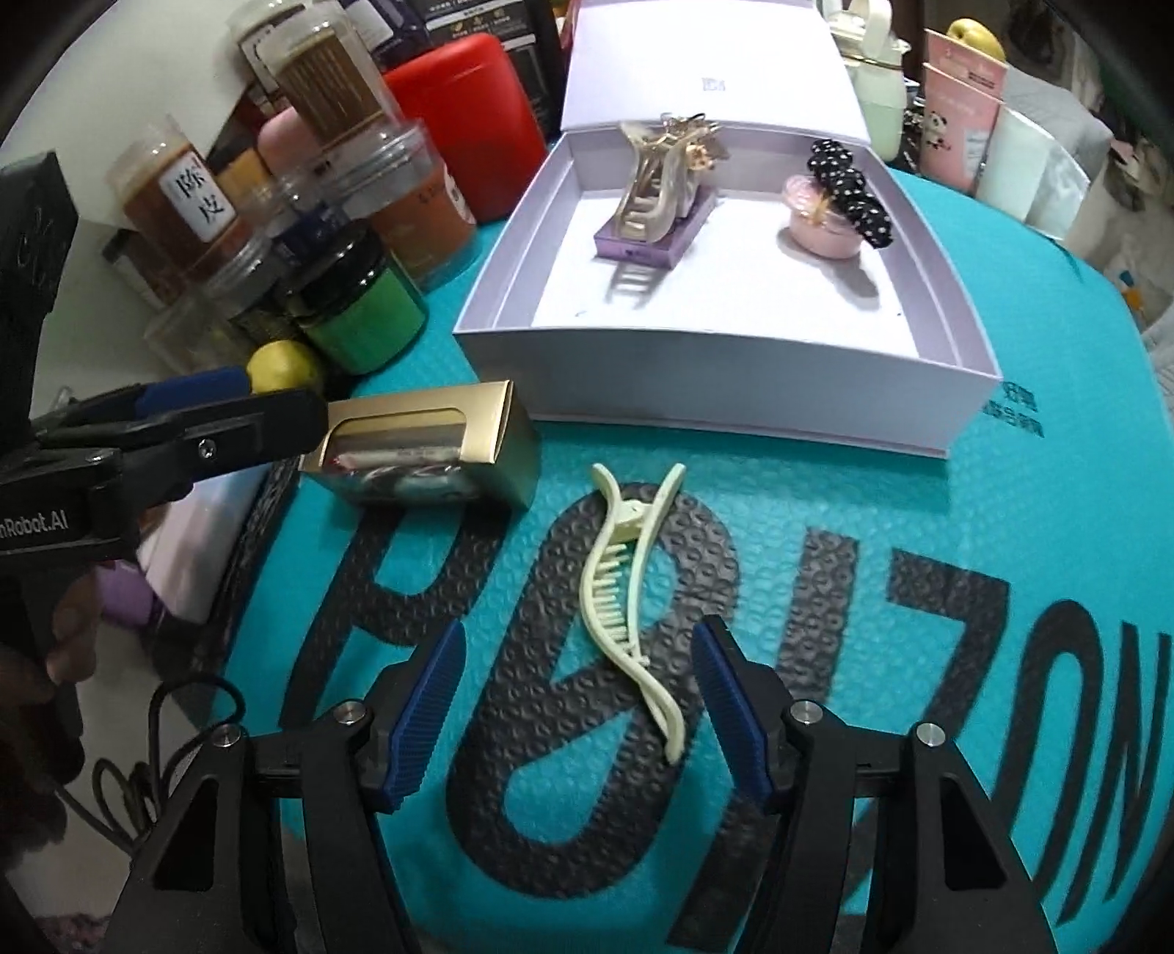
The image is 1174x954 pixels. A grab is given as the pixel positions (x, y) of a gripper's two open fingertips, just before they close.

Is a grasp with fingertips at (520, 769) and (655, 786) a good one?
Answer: No

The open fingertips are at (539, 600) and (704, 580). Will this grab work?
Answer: Yes

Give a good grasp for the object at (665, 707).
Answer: [[561, 605], [671, 606]]

